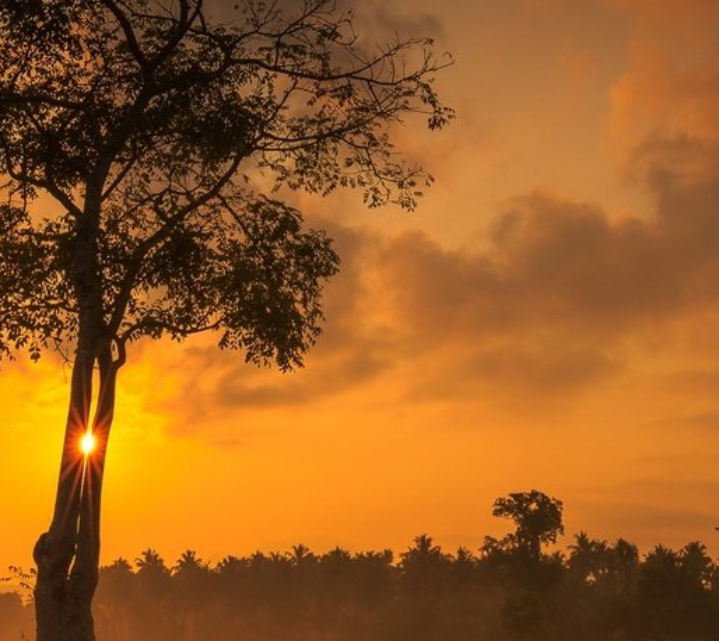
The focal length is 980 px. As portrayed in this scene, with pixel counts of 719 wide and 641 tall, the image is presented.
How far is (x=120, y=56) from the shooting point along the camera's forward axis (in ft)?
79.7

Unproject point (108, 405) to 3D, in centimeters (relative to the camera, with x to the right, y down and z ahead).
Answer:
(-630, 209, 2603)

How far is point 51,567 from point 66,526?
80 cm

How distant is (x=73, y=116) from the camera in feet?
78.5

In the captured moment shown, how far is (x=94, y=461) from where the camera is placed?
26.5 metres

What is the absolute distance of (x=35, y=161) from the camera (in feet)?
78.4

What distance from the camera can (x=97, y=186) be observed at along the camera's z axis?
22.4m

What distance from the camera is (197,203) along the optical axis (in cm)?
2421

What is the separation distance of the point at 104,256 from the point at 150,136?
3204 mm

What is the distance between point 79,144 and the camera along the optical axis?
24.0 meters

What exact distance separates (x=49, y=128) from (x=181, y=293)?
17.8ft

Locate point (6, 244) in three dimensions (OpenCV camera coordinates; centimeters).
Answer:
(-837, -188, 2447)

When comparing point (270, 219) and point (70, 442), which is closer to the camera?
point (70, 442)

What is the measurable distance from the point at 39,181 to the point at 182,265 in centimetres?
394

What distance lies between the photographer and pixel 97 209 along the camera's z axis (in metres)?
22.4

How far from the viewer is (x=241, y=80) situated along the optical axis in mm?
24470

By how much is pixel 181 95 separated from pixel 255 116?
6.10ft

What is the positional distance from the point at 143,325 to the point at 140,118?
5792 mm

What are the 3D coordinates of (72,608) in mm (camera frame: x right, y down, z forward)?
(-6226, 6250, 22862)

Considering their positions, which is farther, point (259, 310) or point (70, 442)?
point (259, 310)
